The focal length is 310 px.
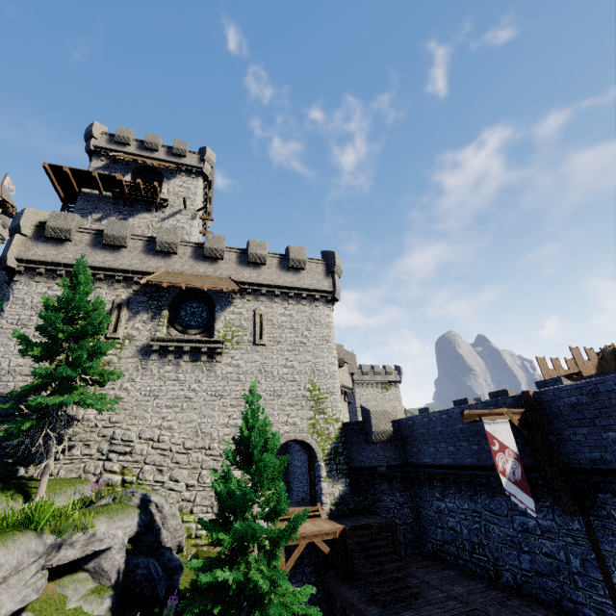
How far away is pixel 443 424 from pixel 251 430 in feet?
34.4

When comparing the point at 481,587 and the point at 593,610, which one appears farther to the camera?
the point at 481,587

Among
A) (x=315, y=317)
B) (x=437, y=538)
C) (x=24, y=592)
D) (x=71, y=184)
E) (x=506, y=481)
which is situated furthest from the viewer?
(x=71, y=184)

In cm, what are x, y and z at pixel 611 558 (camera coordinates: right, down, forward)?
(938, 775, 952)

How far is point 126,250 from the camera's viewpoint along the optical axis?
19.8 metres

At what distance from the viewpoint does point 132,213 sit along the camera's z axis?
90.3 feet

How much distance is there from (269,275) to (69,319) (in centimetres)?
1190

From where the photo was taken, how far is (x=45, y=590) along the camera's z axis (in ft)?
27.5

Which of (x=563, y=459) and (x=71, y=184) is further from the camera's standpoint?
(x=71, y=184)

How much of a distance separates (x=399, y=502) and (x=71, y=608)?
50.9ft

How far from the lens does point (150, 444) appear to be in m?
15.7

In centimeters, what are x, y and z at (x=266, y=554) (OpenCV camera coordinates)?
(-132, 778, 970)

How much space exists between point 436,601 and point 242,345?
1506cm

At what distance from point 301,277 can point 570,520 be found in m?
18.4

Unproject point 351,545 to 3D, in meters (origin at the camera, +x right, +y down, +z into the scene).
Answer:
(2.00, 10.84, 14.07)

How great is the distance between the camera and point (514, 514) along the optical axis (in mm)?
12477

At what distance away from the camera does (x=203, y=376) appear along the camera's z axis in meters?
18.4

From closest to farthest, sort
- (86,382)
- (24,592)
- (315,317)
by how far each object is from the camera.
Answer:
(24,592)
(86,382)
(315,317)

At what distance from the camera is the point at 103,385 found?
1502 cm

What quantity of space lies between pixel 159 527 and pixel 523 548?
14024 millimetres

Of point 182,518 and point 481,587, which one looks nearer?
point 481,587

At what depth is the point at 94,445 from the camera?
49.3 feet

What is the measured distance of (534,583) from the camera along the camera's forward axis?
37.9 ft
